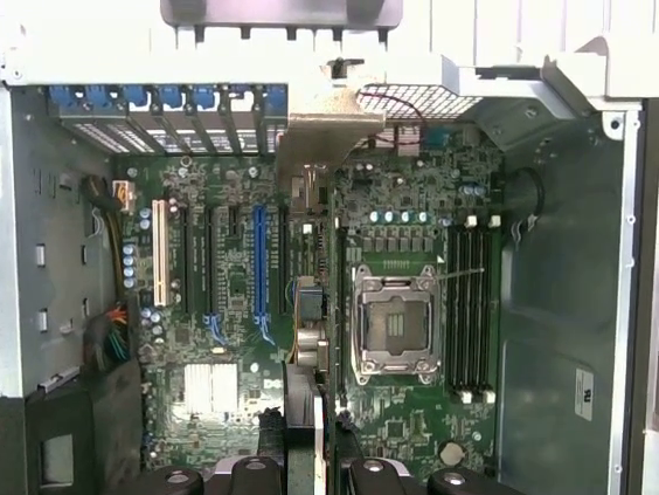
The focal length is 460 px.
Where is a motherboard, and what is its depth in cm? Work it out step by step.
Pixel: (231, 268)
Edges: (139, 325), (498, 298)
Size in the image = sqrt((498 - 139)^2 + (325 - 298)^2) = 360 px
Physical size: about 30.7 cm
Distance = focal length * physical size / size in the image = 460 * 30.7 / 360 = 39.2 cm
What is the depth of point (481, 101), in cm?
30.4
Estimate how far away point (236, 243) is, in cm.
38.8
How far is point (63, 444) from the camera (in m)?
0.266
